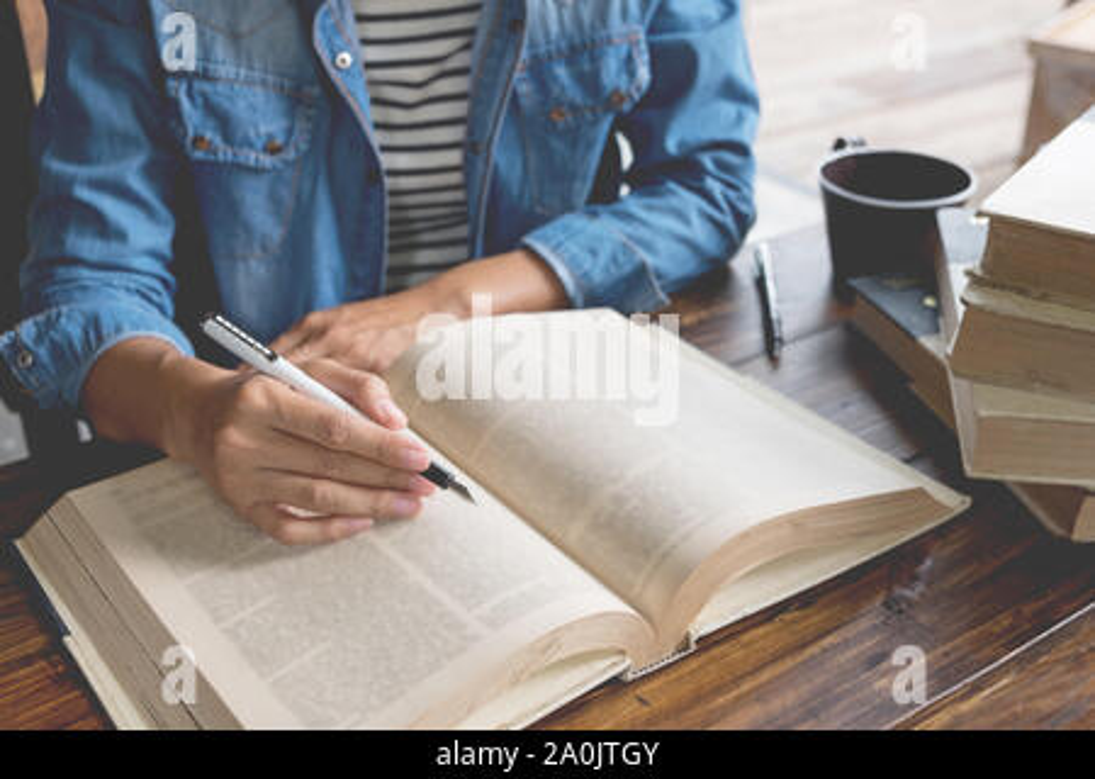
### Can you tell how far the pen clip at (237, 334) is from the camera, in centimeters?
approx. 72.8 cm

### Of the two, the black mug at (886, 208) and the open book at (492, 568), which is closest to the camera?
the open book

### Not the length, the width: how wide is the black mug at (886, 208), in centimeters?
approx. 8.1 cm

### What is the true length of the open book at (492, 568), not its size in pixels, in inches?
approx. 14.6 in

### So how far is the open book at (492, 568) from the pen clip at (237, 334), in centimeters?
approx. 16.0 cm

